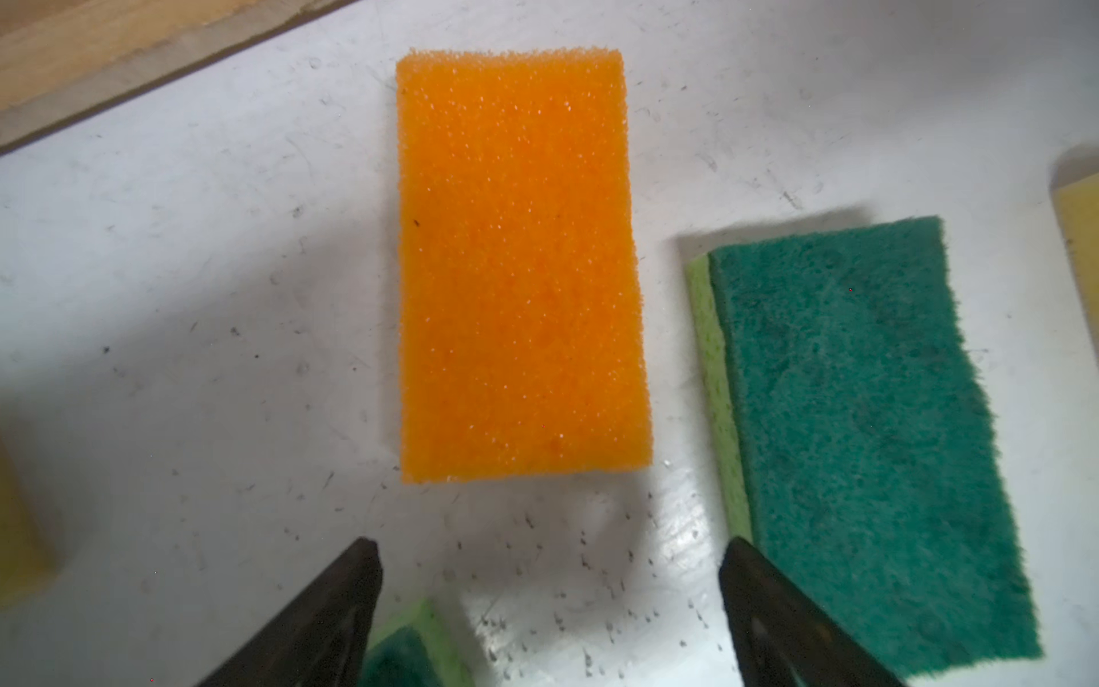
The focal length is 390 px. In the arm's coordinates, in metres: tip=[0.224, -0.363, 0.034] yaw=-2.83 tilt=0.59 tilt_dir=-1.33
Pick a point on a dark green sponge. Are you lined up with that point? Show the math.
Dark green sponge: at (879, 509)
Spot straight below the gripper: (540, 520)
Gap right in the picture ~ 0.092 m
Gap up in the picture ~ 0.007 m
Picture right, in the arm's axes = (cos(yaw), sin(yaw)) = (cos(-2.83), sin(-2.83)) = (-0.952, -0.307)
Picture up, in the arm's axes = (-sin(yaw), cos(yaw)) = (0.307, -0.952)
Move = gap right * picture right + gap up * picture up = 0.092 * (-0.952, -0.307) + 0.007 * (0.307, -0.952) = (-0.085, -0.035) m
New position = tip + move = (0.224, -0.363) + (-0.085, -0.035) = (0.139, -0.398) m
Distance to move = sqrt((-0.085)**2 + (-0.035)**2) = 0.092 m
Lined up (within 0.02 m)? 0.092 >= 0.02, so no
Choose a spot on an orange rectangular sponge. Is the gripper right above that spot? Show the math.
Orange rectangular sponge: at (524, 392)
Spot straight below the gripper: (540, 520)
Gap right in the picture ~ -0.005 m
Gap up in the picture ~ 0.037 m
Picture right, in the arm's axes = (cos(yaw), sin(yaw)) = (cos(-2.83), sin(-2.83)) = (-0.952, -0.307)
Picture up, in the arm's axes = (-sin(yaw), cos(yaw)) = (0.307, -0.952)
Move = gap right * picture right + gap up * picture up = -0.005 * (-0.952, -0.307) + 0.037 * (0.307, -0.952) = (0.016, -0.034) m
New position = tip + move = (0.224, -0.363) + (0.016, -0.034) = (0.240, -0.397) m
Distance to move = sqrt(0.016**2 + (-0.034)**2) = 0.038 m
Lined up (within 0.02 m)? 0.038 >= 0.02, so no
